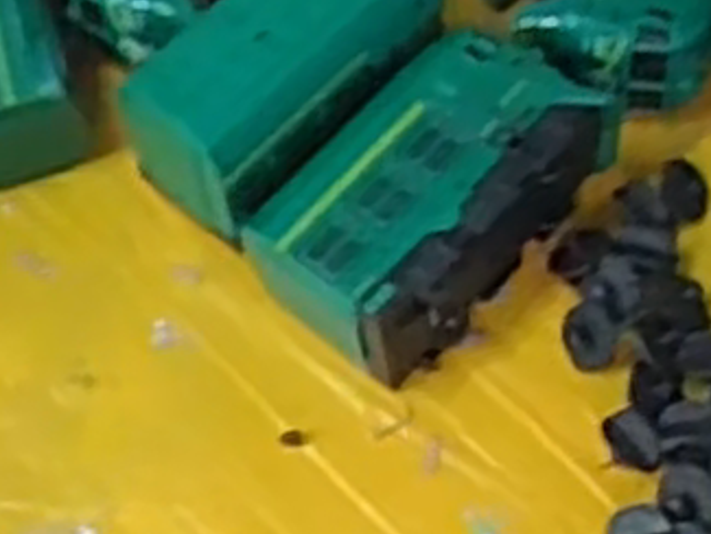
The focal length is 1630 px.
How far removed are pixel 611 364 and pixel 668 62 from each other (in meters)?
0.086

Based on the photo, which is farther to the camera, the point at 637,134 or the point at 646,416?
the point at 637,134

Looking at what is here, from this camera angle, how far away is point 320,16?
429 mm

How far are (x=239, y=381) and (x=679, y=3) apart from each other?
0.511 feet

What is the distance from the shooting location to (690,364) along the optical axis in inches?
16.47

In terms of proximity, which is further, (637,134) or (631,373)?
(637,134)

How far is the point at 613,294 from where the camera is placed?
1.406 feet

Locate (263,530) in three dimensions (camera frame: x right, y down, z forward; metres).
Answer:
(-0.023, 0.066, 0.416)

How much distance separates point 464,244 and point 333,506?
0.075 m

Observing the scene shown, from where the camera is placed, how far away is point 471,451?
0.419 m

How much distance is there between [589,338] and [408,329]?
1.95 inches

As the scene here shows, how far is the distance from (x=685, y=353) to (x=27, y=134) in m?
0.190

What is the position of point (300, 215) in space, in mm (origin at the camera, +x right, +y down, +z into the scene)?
(-14, -13, 417)

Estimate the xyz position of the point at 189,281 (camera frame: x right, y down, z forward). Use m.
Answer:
(-0.046, 0.004, 0.452)

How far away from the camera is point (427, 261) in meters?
0.404

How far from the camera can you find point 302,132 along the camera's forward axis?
1.401 feet

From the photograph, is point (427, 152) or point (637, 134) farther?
point (637, 134)

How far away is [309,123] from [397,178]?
2.9 centimetres

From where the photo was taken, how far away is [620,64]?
0.441 meters

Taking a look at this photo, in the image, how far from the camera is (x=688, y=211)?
1.458 ft

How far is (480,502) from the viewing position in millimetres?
413
